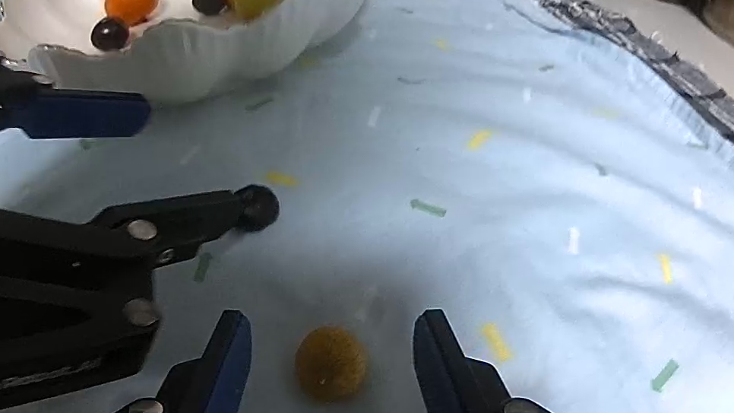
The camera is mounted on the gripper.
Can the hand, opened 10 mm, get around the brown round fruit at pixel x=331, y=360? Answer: No.
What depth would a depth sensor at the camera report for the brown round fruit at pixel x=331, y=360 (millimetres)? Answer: 132 mm.
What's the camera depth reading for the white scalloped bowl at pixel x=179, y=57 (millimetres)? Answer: 198 mm.
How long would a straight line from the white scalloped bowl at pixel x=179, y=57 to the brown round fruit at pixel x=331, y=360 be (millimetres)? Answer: 146 mm.
